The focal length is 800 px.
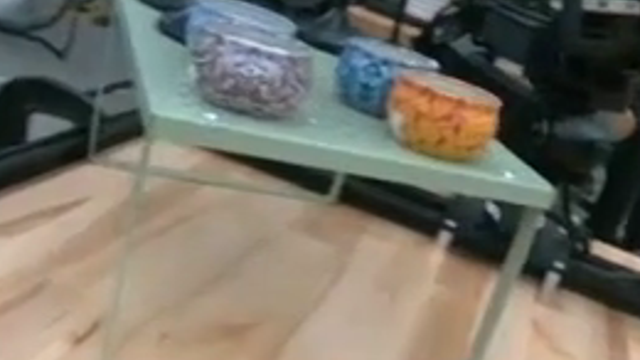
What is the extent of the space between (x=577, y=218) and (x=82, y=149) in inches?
18.13

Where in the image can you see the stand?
(321, 109)

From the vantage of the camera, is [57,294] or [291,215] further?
[291,215]

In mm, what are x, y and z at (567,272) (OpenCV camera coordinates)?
(247, 92, 777)

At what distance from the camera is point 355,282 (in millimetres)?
648

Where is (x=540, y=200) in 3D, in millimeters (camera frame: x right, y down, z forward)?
(131, 13, 466)

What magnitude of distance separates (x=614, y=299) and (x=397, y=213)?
0.233 metres

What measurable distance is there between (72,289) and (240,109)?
18.9 cm

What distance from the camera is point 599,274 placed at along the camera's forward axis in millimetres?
771

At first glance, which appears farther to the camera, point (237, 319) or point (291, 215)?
point (291, 215)

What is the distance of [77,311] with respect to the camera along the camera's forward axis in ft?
1.623

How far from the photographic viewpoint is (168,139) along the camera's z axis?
386mm

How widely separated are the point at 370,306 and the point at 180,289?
0.488 feet

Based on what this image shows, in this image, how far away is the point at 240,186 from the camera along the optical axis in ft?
2.538

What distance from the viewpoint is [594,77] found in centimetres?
60.6

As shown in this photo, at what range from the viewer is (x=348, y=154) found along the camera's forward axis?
1.366 ft

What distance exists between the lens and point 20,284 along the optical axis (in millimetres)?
503
